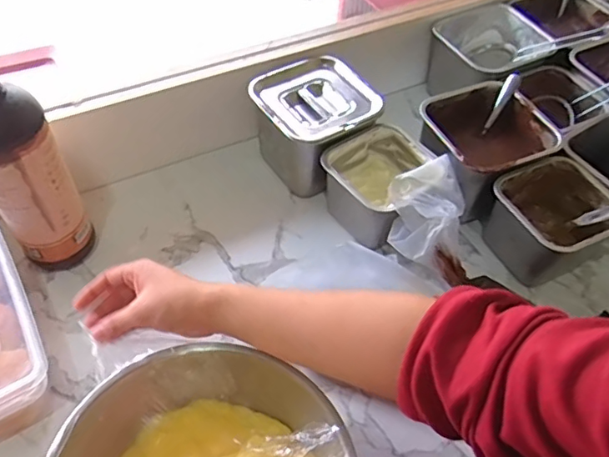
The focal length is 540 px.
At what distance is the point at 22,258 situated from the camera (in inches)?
24.18

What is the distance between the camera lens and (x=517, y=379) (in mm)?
308

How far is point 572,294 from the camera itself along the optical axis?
0.621 metres

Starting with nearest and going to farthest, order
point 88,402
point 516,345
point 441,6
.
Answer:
point 516,345, point 88,402, point 441,6

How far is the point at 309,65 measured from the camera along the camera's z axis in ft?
2.390

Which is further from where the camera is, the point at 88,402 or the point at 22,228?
the point at 22,228

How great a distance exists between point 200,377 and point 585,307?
1.415ft

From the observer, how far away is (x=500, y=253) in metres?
0.645

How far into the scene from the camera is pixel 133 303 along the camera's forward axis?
1.530ft

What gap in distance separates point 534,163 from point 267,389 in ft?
1.285

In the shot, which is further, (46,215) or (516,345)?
(46,215)

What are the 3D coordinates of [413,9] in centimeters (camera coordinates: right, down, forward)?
(14.9, -30.2, 77.7)

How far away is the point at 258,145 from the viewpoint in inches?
29.70

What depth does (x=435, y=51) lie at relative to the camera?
32.23 inches

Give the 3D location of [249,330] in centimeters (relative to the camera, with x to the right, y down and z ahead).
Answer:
(-4.8, 8.7, 45.2)

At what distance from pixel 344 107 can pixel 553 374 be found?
0.455 meters

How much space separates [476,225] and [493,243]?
4.5 cm

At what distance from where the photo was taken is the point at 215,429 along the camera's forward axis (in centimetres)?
46.7

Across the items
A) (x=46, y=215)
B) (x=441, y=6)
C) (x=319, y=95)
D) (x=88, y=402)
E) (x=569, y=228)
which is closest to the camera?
(x=88, y=402)

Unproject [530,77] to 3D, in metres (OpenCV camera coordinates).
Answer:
(0.305, -0.202, 0.757)

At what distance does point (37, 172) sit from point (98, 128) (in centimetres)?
31.9

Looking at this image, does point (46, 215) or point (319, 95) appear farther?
point (319, 95)

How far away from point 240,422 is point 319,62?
1.554ft
